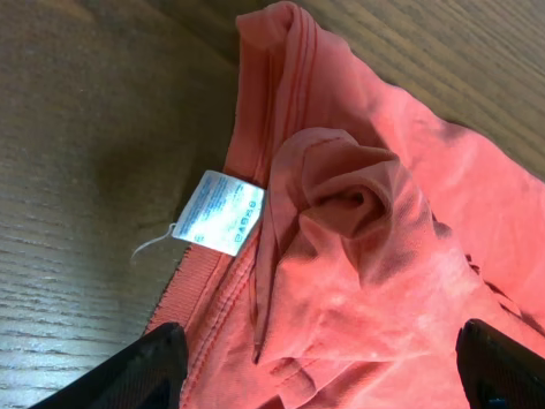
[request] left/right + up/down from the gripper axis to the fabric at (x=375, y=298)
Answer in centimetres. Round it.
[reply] right by 2 cm, then down by 3 cm
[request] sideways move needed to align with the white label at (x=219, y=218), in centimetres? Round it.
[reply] left by 4 cm
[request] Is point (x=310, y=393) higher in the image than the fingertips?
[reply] no
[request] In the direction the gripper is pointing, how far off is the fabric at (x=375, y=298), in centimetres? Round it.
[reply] 5 cm
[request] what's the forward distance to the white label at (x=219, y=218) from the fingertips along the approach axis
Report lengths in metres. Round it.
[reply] 0.07 m
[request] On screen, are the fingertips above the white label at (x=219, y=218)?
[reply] no
